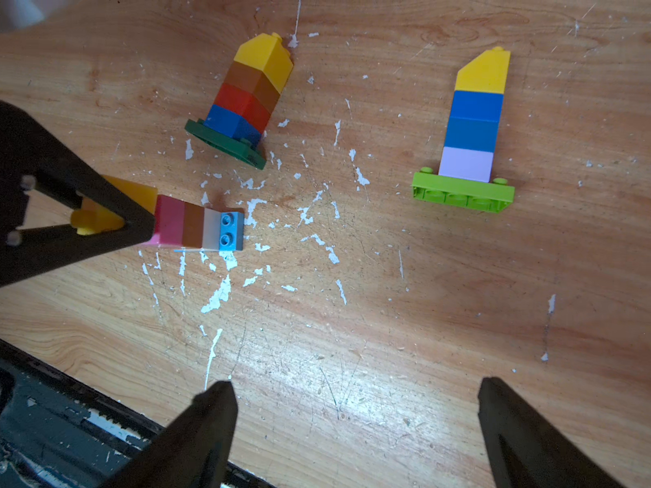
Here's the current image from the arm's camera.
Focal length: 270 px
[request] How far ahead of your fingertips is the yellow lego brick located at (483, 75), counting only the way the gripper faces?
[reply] approximately 152 mm
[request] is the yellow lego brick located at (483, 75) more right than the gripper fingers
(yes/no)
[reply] yes
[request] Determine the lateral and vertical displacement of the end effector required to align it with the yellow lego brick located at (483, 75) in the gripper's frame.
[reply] 85 mm right, then 97 mm up
